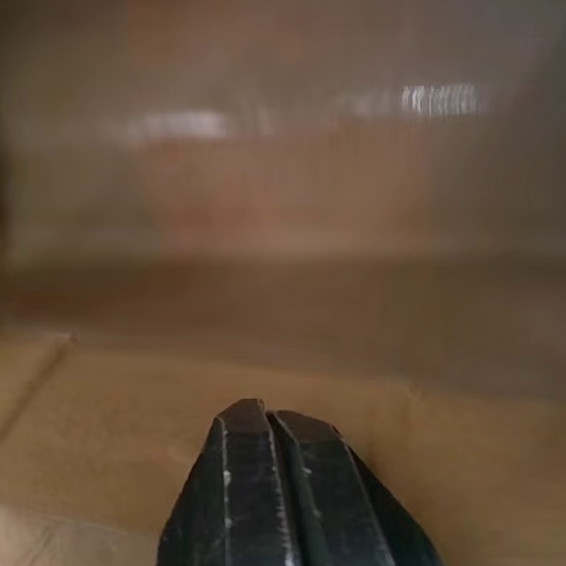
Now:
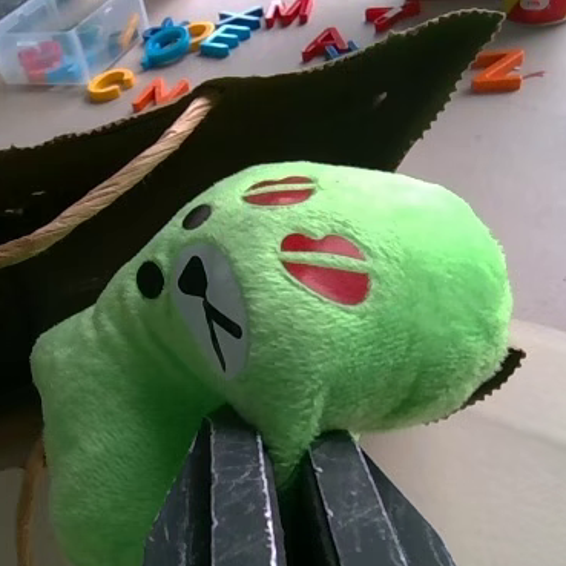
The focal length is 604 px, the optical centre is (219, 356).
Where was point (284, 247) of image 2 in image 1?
moved
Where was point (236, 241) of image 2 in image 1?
moved
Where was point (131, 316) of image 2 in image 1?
moved
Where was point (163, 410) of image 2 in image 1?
moved
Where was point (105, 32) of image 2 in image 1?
out of view
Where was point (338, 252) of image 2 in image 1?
moved
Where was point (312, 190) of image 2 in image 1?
out of view
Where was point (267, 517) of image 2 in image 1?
on the gripper
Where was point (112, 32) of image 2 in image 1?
out of view
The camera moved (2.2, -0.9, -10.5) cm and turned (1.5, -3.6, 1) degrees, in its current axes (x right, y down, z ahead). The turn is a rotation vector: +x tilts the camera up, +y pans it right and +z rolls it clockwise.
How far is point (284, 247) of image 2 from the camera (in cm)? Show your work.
Match in image 1: it moved, so can't triangulate
Estimated depth ≈ 8.7 cm
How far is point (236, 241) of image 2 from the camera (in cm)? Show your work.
Match in image 1: it moved, so can't triangulate
Estimated depth ≈ 9.0 cm
